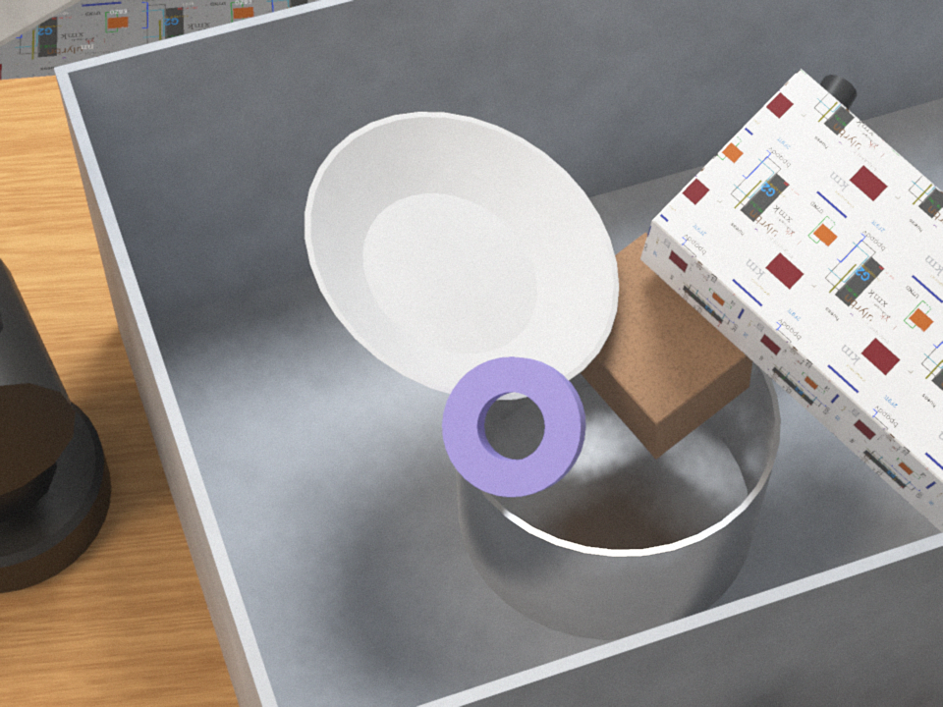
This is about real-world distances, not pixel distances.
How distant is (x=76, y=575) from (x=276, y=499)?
117 mm

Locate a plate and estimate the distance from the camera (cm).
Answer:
(459, 249), 99.6 cm

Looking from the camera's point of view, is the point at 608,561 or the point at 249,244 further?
the point at 249,244

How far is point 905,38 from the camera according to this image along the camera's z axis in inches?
47.43

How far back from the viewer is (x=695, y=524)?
107.8 cm

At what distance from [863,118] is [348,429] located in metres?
0.401

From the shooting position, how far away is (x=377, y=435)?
111.7 centimetres

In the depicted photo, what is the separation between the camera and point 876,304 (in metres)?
0.916

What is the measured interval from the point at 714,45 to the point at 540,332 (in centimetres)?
25.7

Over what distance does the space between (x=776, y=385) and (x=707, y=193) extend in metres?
0.238

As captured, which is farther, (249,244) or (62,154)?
(62,154)

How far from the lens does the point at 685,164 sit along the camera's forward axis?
1227mm

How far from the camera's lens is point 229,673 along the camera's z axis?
1025mm

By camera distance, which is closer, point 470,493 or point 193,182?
point 470,493

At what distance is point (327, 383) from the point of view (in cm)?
113.8

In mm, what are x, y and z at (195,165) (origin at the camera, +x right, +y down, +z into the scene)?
(-151, -103, 1071)

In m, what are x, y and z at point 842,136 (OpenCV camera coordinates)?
(0.177, -0.104, 0.935)

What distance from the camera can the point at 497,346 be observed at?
3.203 feet
